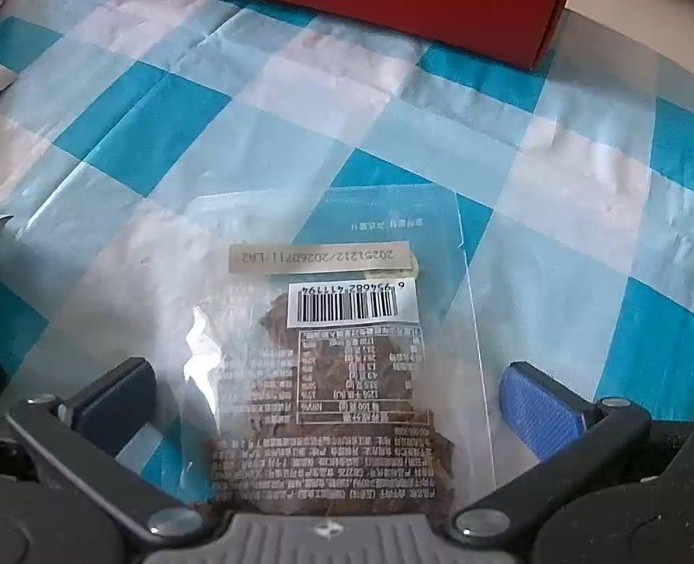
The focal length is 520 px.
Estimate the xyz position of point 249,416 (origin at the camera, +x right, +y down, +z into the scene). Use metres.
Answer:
(-0.027, 0.038, 0.143)

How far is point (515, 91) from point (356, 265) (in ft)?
0.366

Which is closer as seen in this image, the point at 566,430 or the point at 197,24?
the point at 566,430

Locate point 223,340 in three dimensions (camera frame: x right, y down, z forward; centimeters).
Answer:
(-3.7, 1.8, 15.5)

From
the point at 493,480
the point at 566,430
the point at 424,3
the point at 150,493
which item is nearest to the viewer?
the point at 150,493

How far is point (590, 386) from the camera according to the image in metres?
0.153

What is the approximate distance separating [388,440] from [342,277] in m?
0.053

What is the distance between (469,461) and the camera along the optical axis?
0.469 feet

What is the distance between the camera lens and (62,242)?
6.53 inches

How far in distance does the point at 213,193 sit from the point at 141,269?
0.037 metres

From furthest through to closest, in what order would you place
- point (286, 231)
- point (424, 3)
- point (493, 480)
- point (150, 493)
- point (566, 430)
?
point (424, 3) > point (286, 231) > point (493, 480) > point (566, 430) > point (150, 493)

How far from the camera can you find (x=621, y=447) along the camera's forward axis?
76 millimetres

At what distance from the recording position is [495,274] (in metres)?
0.168

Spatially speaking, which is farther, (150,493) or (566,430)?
(566,430)

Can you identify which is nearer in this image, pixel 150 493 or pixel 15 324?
pixel 150 493

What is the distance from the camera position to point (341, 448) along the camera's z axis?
0.449ft

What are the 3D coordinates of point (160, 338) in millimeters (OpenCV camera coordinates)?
(-57, 18, 154)

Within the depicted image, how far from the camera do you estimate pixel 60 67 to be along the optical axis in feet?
0.671

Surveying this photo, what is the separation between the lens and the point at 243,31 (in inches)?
8.59

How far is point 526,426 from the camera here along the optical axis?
123 millimetres

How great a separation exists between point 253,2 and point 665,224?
8.41 inches

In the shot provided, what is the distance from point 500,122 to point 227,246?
0.118 meters

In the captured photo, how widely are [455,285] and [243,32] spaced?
15.0 cm
